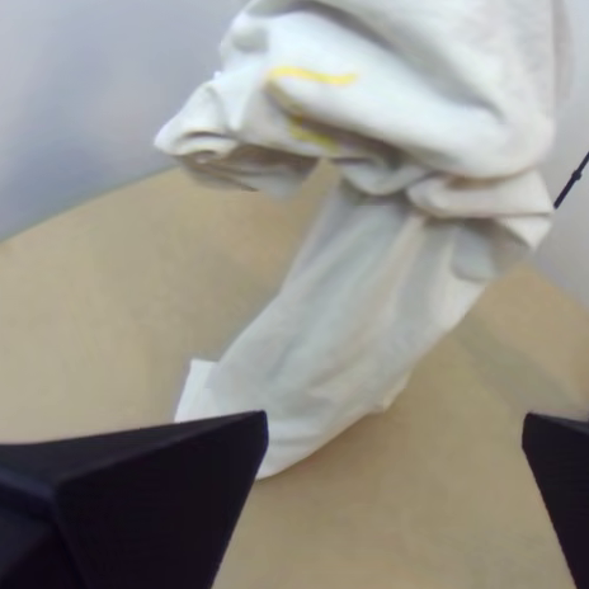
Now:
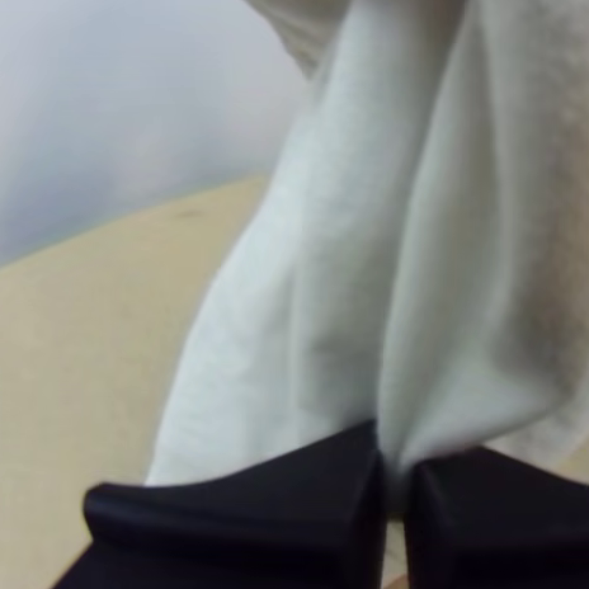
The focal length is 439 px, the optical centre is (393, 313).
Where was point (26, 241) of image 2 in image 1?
[56, 191]
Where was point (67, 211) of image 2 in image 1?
[93, 166]
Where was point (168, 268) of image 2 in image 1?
[193, 221]
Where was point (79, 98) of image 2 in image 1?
[111, 75]
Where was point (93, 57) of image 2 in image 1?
[125, 41]
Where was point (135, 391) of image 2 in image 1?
[184, 309]
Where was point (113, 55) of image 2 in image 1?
[142, 40]
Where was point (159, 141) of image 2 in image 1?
[171, 110]
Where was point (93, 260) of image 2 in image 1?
[133, 213]
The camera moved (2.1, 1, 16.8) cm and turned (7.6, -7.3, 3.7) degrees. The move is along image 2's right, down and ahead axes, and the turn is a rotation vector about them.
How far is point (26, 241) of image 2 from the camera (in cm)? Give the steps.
Same point in image 1: (56, 191)
Lens distortion: too large to triangulate
Depth by eye ≈ 40.5 cm
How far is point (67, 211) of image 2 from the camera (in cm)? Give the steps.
Same point in image 1: (93, 166)
Lens distortion: too large to triangulate
Depth by eye ≈ 44.2 cm
